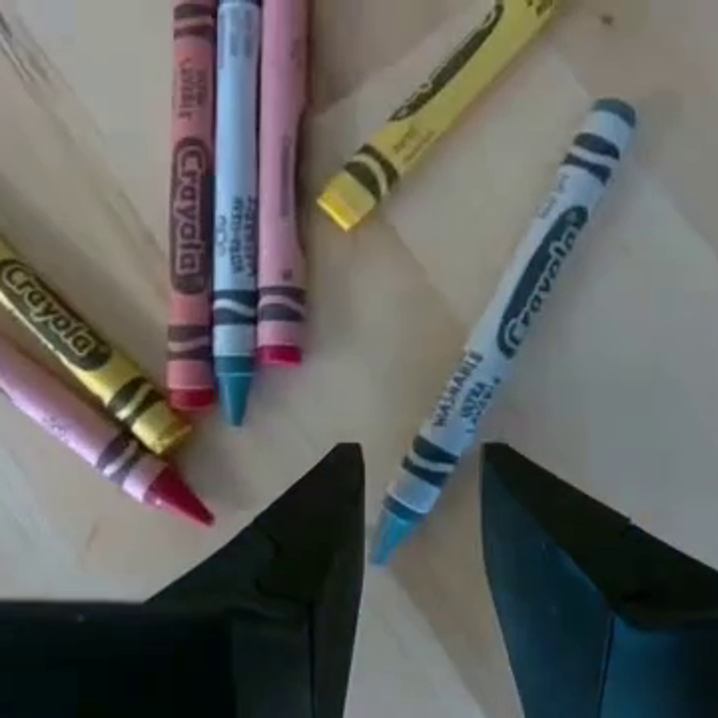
Seen from the wrist camera, if a straight sideways move brings the gripper against the yellow crayon at (6, 290), which side of the yellow crayon at (6, 290), left or right, stays untouched?
A. left B. right
A
Sliding the yellow crayon at (6, 290) straight sideways in the image until it meets the blue-grey crayon at (511, 328), which direction would it travel: left or right?
A. left B. right
B
